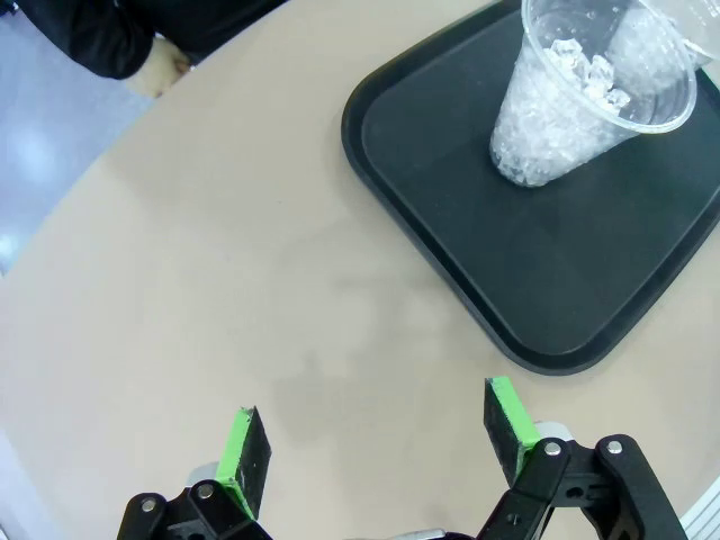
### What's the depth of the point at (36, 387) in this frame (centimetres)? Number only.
30.9

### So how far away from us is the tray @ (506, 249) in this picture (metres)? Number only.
0.276

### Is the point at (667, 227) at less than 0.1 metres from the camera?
no

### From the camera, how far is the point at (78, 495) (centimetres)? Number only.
29.4

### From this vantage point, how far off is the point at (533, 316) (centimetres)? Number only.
26.9

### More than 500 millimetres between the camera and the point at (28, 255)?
no

